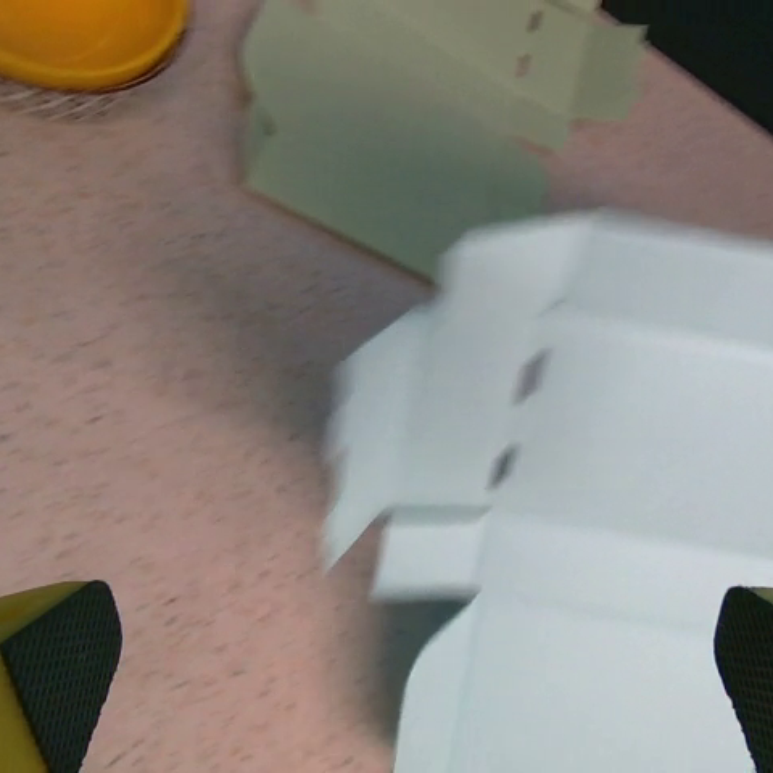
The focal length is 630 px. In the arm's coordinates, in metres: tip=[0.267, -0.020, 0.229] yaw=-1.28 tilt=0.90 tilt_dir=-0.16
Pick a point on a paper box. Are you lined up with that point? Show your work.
Paper box: at (667, 417)
Where the gripper would land, going straight down: (183, 594)
Offset right in the picture ≈ 0.145 m
Offset up in the picture ≈ 0.066 m
Picture right, in the arm's axes = (cos(yaw), sin(yaw)) = (cos(-1.28), sin(-1.28)) = (0.287, -0.958)
Picture up, in the arm's axes = (-sin(yaw), cos(yaw)) = (0.958, 0.287)
Move = offset right * picture right + offset up * picture up = 0.145 * (0.287, -0.958) + 0.066 * (0.958, 0.287) = (0.105, -0.120) m
Goal = tip + move = (0.267, -0.020) + (0.105, -0.120) = (0.372, -0.140) m
Distance to move = sqrt(0.105^2 + (-0.120)^2) = 0.159 m
Lined up (within 0.02 m)? 0.159 >= 0.02, so no
